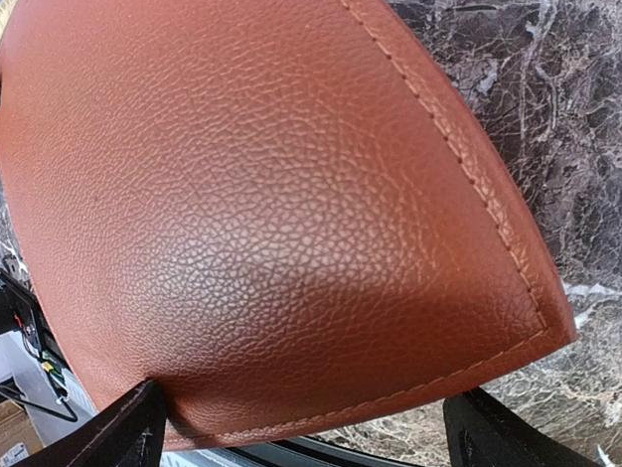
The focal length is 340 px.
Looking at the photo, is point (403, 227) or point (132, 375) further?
point (132, 375)

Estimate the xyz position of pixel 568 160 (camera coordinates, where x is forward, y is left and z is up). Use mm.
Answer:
(106, -102, 29)

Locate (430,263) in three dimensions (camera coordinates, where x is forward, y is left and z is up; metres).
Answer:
(0.063, -0.023, -0.006)

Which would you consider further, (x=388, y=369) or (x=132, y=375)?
(x=132, y=375)

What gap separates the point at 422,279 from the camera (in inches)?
2.52

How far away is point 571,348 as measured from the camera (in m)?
0.115

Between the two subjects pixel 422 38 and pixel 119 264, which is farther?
pixel 422 38

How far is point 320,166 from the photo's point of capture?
2.66 inches

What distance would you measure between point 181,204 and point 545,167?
0.424 ft

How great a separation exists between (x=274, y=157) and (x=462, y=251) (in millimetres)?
42

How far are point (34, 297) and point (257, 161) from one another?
1.376 feet

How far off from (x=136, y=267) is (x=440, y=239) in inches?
3.05

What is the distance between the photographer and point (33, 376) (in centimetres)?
38.4

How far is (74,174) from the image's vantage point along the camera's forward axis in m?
0.091

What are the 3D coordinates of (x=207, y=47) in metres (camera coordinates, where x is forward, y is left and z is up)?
(0.071, 0.025, 0.045)

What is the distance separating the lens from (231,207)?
0.074 meters

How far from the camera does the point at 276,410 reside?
78mm

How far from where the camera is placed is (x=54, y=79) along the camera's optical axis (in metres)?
0.090

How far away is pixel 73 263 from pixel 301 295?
8.5cm

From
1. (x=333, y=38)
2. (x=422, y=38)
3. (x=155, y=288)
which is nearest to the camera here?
(x=333, y=38)

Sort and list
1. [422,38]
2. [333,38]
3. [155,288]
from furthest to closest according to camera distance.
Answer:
[422,38] → [155,288] → [333,38]

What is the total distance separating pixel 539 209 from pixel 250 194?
11.2 centimetres

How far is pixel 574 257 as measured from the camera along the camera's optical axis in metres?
0.111
